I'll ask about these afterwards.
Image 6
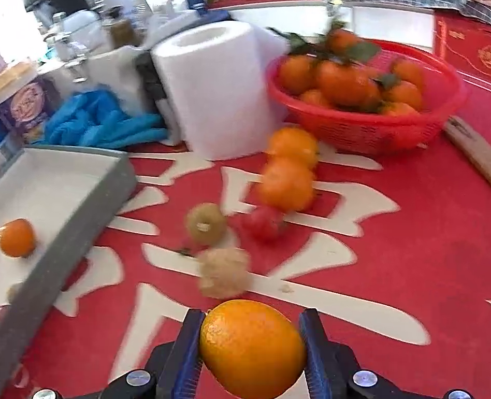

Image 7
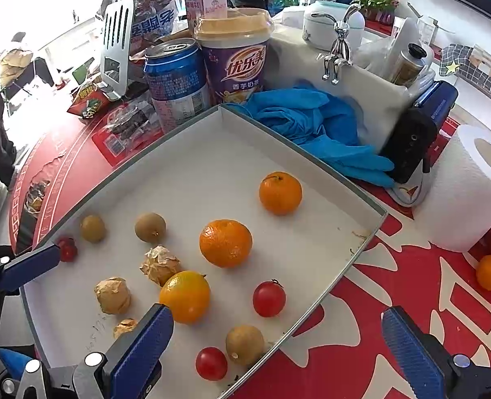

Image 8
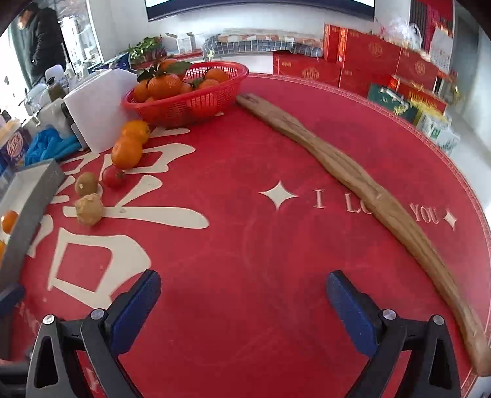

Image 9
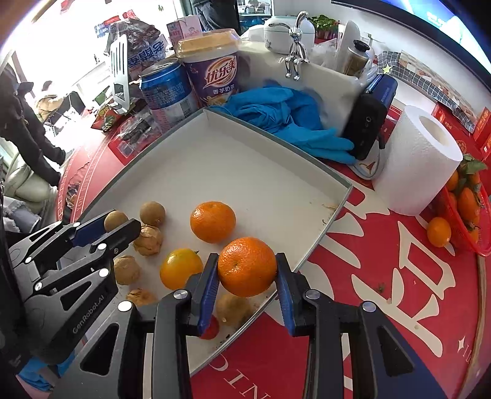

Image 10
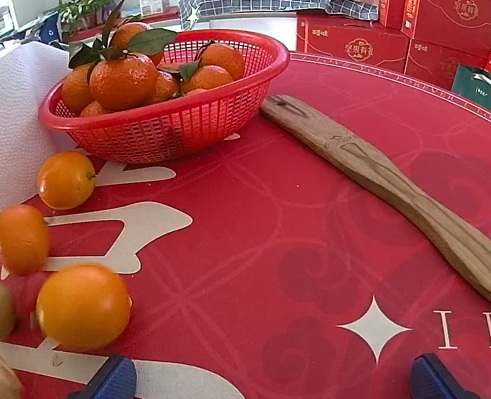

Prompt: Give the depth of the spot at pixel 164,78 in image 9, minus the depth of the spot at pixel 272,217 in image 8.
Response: 2.2 cm

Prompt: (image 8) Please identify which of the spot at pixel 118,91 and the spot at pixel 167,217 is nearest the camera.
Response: The spot at pixel 167,217

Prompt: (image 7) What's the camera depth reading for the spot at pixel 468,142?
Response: Around 13.4 cm

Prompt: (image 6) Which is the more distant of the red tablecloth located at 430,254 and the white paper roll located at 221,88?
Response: The white paper roll

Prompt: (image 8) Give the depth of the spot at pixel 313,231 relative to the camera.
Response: Around 13.3 cm

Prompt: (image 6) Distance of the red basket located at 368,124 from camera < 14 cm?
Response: Nope

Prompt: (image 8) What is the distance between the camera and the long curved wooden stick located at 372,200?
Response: Around 13.6 cm

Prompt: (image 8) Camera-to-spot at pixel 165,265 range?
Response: Around 12.2 cm

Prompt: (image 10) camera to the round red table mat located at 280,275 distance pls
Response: Around 13.3 cm

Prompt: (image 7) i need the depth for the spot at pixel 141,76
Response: Around 35.4 cm

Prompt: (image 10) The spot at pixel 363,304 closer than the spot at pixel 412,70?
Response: Yep

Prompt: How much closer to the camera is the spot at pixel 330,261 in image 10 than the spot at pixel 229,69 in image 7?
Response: 9.9 cm

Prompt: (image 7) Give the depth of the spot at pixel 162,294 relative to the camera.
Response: Around 15.5 cm

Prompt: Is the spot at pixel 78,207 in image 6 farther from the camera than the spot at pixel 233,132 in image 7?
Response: Nope

